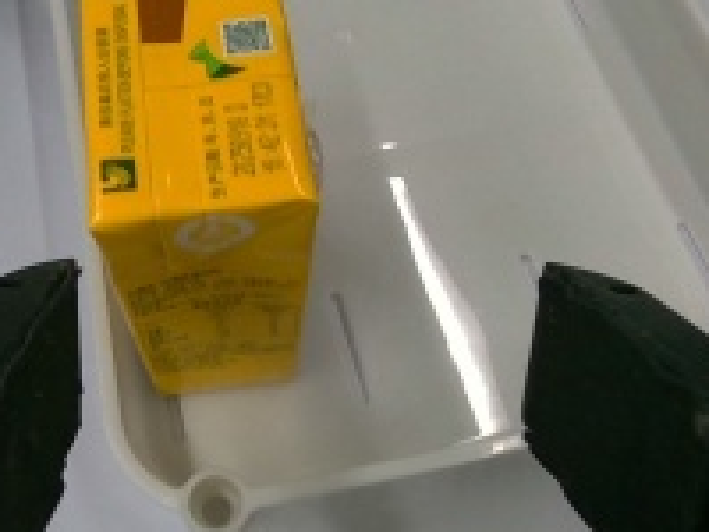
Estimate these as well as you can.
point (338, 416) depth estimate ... 9.1 inches
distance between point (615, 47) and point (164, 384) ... 8.3 inches
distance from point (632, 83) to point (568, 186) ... 2.0 inches
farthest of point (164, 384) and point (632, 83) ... point (632, 83)
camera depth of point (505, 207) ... 10.7 inches
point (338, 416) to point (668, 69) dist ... 6.6 inches
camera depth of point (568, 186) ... 10.9 inches
